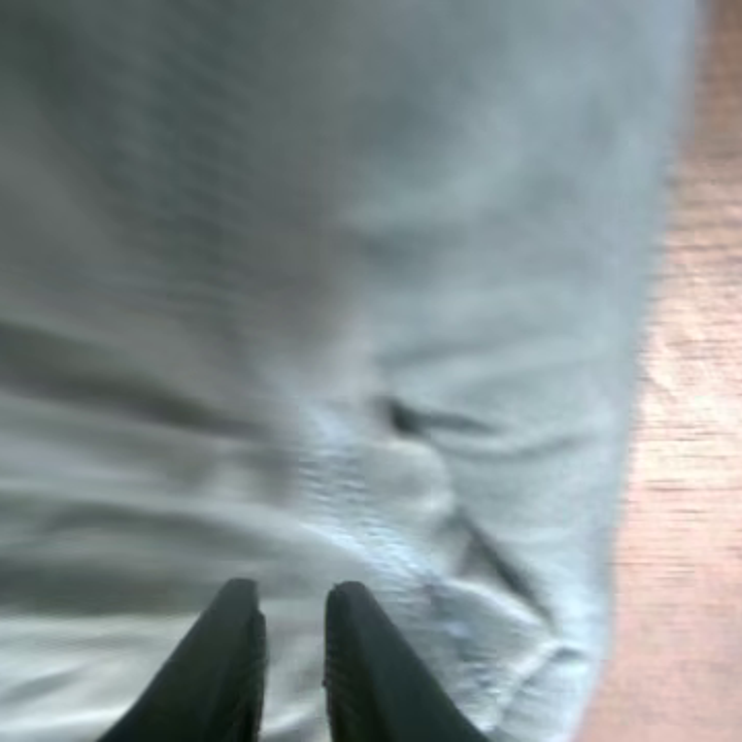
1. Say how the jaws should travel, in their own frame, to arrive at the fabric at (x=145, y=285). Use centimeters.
2.4 cm left, then 3.9 cm up, then 3.1 cm forward.
